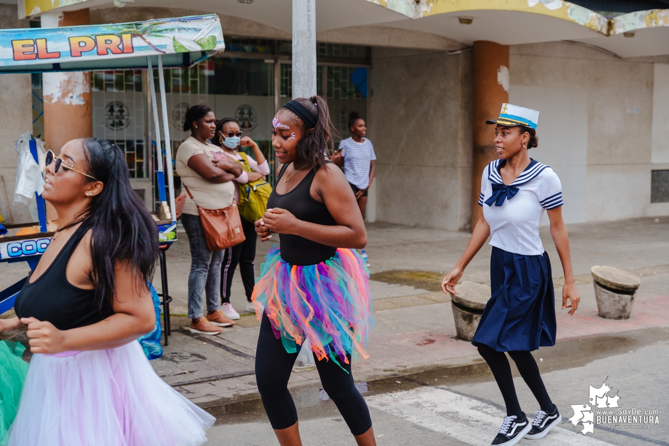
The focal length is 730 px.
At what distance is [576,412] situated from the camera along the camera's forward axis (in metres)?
4.64

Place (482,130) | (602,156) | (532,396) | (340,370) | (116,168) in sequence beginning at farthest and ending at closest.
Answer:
(602,156) > (482,130) > (532,396) > (340,370) > (116,168)

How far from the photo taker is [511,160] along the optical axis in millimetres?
4230

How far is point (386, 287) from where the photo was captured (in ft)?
28.3

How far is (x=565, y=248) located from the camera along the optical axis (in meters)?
4.14

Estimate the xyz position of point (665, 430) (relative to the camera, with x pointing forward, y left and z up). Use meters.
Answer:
(4.38, -1.97, -1.24)

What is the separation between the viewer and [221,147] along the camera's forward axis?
680 cm

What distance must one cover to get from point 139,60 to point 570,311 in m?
4.33

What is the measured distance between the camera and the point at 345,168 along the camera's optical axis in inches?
391

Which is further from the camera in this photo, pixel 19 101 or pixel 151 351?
pixel 19 101

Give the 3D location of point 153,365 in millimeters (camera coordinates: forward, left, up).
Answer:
(5543, 1369, -1072)

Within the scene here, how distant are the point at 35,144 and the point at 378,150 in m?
9.59

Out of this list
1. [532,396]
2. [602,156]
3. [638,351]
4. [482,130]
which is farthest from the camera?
[602,156]

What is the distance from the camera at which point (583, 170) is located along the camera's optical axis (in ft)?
47.6

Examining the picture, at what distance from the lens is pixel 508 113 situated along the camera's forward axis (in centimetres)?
416

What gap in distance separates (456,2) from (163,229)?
6.28 m

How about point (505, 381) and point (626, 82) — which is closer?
point (505, 381)

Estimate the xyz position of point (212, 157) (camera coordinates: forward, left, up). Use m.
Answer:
(6.29, 1.04, 0.56)

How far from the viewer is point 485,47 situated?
40.9 ft

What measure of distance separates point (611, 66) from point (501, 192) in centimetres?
1188

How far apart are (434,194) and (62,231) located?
11327 millimetres

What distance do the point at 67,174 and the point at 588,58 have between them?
13.6 m

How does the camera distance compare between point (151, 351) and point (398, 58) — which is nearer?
point (151, 351)
